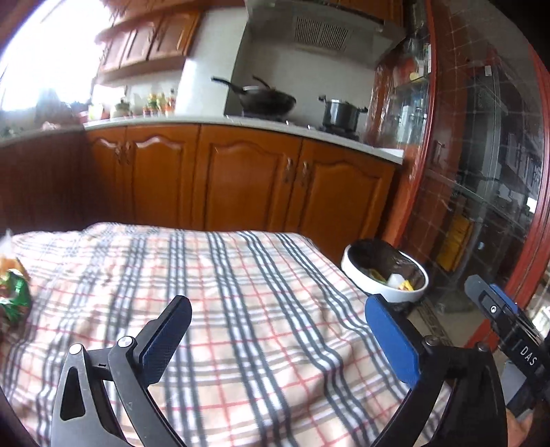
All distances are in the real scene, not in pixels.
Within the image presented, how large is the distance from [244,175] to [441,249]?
124.6 centimetres

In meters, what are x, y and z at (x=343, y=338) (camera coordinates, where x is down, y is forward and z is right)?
(0.145, 0.268, 0.093)

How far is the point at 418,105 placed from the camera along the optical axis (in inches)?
32.19

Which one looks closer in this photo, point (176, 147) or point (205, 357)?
point (205, 357)

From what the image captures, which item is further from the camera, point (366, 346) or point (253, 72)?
point (253, 72)

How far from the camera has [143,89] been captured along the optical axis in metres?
1.136

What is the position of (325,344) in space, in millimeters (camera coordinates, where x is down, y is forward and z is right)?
(148, 262, 66)

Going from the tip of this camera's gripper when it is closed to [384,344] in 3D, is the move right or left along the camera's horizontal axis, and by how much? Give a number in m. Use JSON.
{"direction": "right", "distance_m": 0.050}

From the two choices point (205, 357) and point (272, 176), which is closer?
point (205, 357)

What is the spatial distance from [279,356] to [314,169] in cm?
86.0

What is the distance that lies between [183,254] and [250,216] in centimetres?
69.3

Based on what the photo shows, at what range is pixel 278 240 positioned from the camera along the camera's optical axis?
505mm

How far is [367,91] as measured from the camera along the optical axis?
1.187m

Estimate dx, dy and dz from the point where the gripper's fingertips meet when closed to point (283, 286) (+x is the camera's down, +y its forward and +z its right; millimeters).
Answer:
(52, 224, 11)

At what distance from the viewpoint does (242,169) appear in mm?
963

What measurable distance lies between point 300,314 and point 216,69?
1.361m

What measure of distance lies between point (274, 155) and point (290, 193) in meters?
0.196

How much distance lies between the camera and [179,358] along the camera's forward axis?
0.198 metres

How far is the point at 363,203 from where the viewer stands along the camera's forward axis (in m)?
1.004

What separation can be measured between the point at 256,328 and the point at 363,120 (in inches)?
61.77

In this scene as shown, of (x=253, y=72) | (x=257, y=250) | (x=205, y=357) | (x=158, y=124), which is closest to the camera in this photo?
(x=205, y=357)

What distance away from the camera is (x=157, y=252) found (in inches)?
14.14

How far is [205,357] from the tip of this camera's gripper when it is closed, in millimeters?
158

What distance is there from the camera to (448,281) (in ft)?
3.494

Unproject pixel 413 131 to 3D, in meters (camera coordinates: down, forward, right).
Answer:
(-0.548, 0.878, 0.721)

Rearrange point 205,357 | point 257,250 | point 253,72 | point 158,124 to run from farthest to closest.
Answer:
point 253,72 > point 158,124 > point 257,250 > point 205,357

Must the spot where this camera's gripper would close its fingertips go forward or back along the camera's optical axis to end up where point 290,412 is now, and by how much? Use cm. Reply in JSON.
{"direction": "forward", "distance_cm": 2.9}
